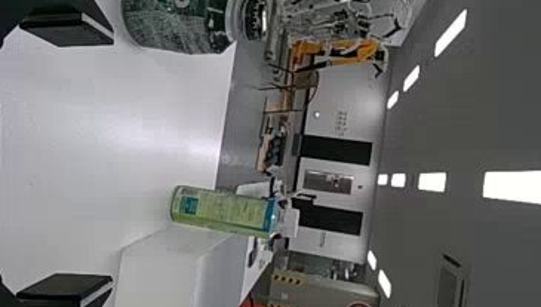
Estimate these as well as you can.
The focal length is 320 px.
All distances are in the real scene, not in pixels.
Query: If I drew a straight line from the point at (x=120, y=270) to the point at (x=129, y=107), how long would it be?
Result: The distance is about 0.180 meters.
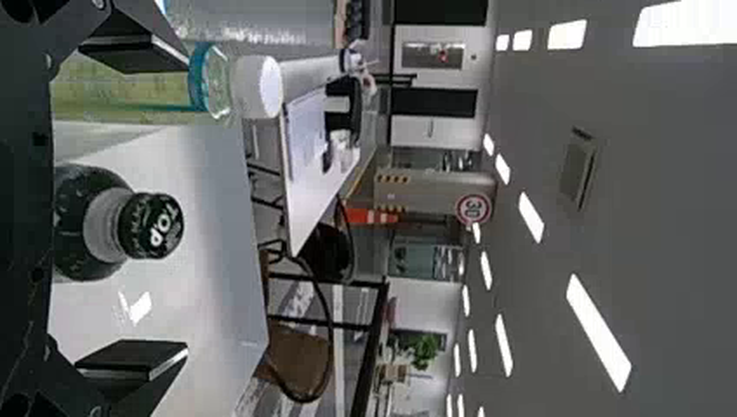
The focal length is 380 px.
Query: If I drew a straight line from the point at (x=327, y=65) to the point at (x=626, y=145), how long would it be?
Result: The distance is about 2.854 meters.
